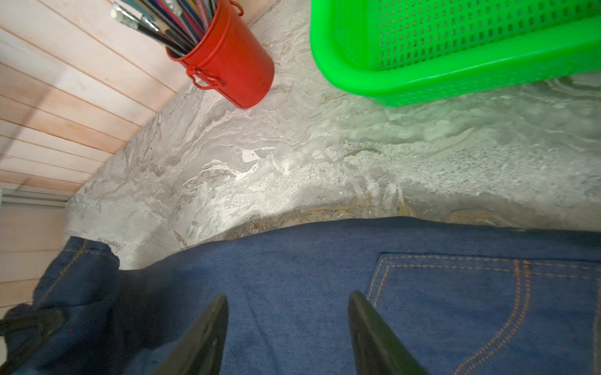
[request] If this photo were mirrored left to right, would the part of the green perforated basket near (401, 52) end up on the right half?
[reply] no
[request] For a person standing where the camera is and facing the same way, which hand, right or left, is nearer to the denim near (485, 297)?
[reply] right
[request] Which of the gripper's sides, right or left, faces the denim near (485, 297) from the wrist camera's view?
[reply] right
